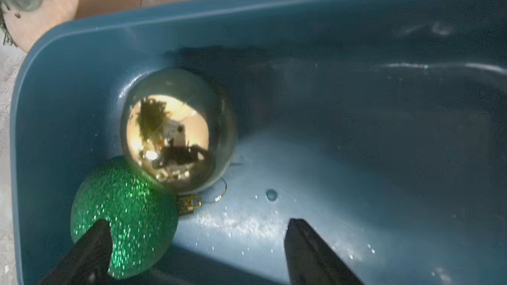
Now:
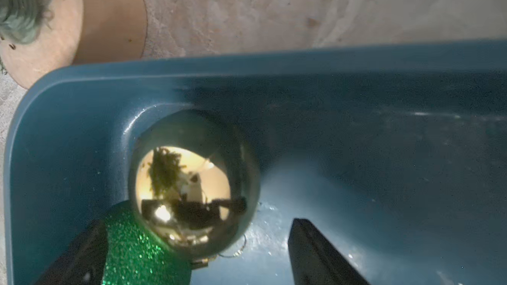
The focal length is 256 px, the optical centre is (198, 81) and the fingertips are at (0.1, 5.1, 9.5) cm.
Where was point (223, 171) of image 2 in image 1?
[204, 118]
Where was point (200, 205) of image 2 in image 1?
[183, 147]
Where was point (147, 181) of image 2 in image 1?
[136, 128]
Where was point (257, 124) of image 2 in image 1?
[239, 87]
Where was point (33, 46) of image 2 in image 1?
[36, 14]
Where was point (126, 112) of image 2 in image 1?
[121, 79]
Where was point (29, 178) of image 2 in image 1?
[33, 130]
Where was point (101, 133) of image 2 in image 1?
[98, 97]
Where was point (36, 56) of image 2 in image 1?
[39, 23]
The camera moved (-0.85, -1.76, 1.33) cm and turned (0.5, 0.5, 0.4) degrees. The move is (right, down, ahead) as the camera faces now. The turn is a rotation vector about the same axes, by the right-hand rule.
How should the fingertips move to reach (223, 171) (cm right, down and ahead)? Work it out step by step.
In image 1: (204, 118)
Lens distortion: small
With the camera's turn undone = (204, 118) rotated by (-0.5, -0.5, -0.4) degrees = (202, 120)
Shift in y = 120 - 171 = -51 px
Pixels from centre = 120 - 81 = 39 px
Depth = (focal length × move down - pixels from centre × move ahead) / shift = (256 × (-1.76) - 39 × 1.33) / (-51) = (-450.56 - 51.87) / (-51) = -502.43 / (-51) = 9.9 cm
Right of the camera ≈ 1.0 cm
Down from the camera ≈ 3.2 cm
Offset = (right, down, depth) - fingertips = (1.0, 3.2, 9.9) - (0.1, 5.1, 9.5) = (0.9, -1.9, 0.4) cm
Would the fingertips close on that exact spot? maybe
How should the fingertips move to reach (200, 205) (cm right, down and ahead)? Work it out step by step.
In image 1: (183, 147)
Lens distortion: small
With the camera's turn undone = (183, 147) rotated by (-0.5, -0.5, -0.4) degrees = (181, 150)
Shift in y = 150 - 205 = -55 px
Pixels from centre = 150 - 81 = 69 px
Depth = (focal length × move down - pixels from centre × move ahead) / shift = (256 × (-1.76) - 69 × 1.33) / (-55) = (-450.56 - 91.77) / (-55) = -542.33 / (-55) = 9.9 cm
Right of the camera ≈ 0.1 cm
Down from the camera ≈ 4.5 cm
Offset = (right, down, depth) - fingertips = (0.1, 4.5, 9.9) - (0.1, 5.1, 9.5) = (0.0, -0.6, 0.4) cm
Would the fingertips close on that exact spot? maybe
